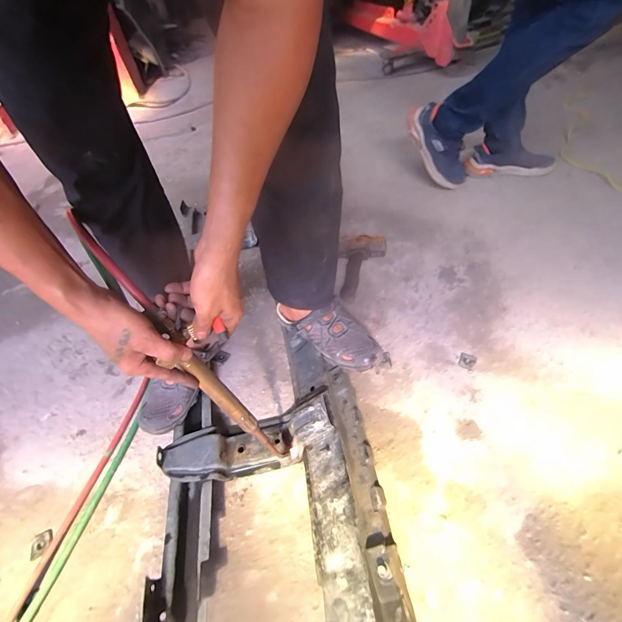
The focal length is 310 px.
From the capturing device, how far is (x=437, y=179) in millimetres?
1080

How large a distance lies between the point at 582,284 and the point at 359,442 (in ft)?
2.42

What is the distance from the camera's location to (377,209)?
1.12 metres

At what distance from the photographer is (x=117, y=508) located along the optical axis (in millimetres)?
564

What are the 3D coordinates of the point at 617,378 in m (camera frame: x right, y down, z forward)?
(0.628, 0.139, 0.649)

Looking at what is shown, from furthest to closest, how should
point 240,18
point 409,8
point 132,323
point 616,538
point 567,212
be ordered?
1. point 409,8
2. point 567,212
3. point 616,538
4. point 132,323
5. point 240,18

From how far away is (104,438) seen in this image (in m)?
0.64

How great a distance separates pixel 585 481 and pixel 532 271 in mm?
523

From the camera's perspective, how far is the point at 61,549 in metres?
0.52

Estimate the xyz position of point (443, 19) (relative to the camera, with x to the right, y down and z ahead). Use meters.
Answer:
(0.707, -1.555, 1.688)

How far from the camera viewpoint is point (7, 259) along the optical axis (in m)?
0.28

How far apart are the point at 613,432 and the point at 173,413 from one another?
818 millimetres

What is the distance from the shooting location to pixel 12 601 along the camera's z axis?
48.0cm

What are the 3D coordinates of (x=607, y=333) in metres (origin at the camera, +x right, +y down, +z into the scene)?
(0.660, 0.050, 0.703)

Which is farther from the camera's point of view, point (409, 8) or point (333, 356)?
point (409, 8)

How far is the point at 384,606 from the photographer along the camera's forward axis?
374 mm

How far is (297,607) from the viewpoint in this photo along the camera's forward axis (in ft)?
1.53

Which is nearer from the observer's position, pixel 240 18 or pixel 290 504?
pixel 240 18

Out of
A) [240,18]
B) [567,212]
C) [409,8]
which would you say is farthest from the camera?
[409,8]

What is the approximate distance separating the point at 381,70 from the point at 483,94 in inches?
54.61

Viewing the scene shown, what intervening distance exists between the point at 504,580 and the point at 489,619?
55 millimetres

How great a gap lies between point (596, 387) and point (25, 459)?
45.98 inches

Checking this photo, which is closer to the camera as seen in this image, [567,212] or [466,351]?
[466,351]
